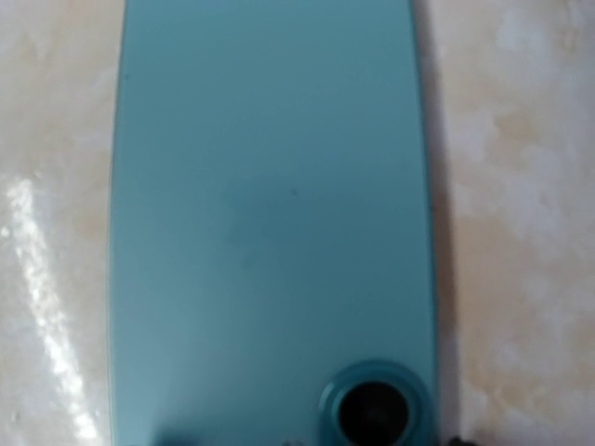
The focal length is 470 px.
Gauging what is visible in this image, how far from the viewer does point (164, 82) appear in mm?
113

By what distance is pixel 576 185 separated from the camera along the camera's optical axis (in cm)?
9.8

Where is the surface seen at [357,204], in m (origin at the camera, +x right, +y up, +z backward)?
(0.014, 0.004, -0.101)

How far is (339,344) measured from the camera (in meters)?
0.10

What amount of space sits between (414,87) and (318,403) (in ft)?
0.24

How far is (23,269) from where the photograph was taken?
0.11 meters

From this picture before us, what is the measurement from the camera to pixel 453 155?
0.10 meters

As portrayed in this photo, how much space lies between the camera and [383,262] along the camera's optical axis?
0.10m

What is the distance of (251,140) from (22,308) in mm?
72

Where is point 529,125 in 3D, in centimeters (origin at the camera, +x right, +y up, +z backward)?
(5.4, 2.2, -10.1)

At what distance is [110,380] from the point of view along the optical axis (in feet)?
0.34

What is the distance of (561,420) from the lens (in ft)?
0.30

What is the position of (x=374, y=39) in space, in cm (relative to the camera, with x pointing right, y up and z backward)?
(1.9, 4.3, -10.7)

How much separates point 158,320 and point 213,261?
0.02 metres

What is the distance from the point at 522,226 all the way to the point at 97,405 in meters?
0.11

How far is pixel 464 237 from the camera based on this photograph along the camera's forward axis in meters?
0.10

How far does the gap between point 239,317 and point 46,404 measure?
0.06 meters

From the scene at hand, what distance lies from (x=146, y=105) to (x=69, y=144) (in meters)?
0.02
